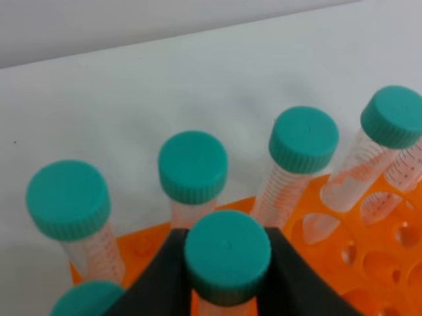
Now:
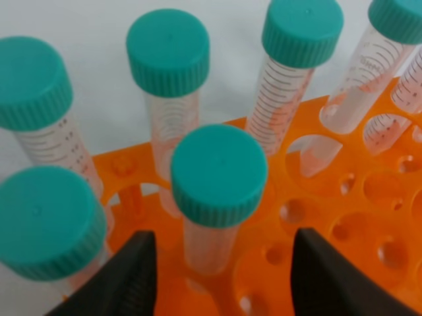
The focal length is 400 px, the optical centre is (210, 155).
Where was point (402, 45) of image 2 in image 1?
[389, 149]
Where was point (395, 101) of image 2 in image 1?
[389, 179]
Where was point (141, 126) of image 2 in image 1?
[153, 190]
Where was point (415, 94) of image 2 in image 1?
[406, 175]
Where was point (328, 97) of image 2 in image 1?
[328, 176]
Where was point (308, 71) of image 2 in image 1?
[309, 175]
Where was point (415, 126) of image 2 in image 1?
[406, 201]
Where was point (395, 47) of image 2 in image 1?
[384, 150]
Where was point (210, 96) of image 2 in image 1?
hidden
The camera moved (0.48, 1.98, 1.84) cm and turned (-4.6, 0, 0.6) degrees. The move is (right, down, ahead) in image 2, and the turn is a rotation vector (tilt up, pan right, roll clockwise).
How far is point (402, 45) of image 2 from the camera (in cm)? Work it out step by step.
In image 1: (389, 149)
Lens distortion: small
Without the rotation = (389, 149) rotated by (4.6, 0, -0.6) degrees = (390, 115)
Parallax in y = 115 − 45 = 70 px
Pixels from centre = 115 − 155 = -40 px
Depth = (focal length × move down − pixels from centre × move ahead) / parallax = (400 × 1.98 − (-40) × 1.84) / 70 = (792 − (-73.6)) / 70 = 865.6 / 70 = 12.4 cm
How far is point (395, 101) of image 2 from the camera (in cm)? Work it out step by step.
In image 1: (389, 179)
Lens distortion: small
Without the rotation = (389, 179) rotated by (4.6, 0, -0.6) degrees = (389, 145)
Parallax in y = 145 − 101 = 44 px
Pixels from centre = 145 − 155 = -10 px
Depth = (focal length × move down − pixels from centre × move ahead) / parallax = (400 × 1.98 − (-10) × 1.84) / 44 = (792 − (-18.4)) / 44 = 810.4 / 44 = 18.4 cm
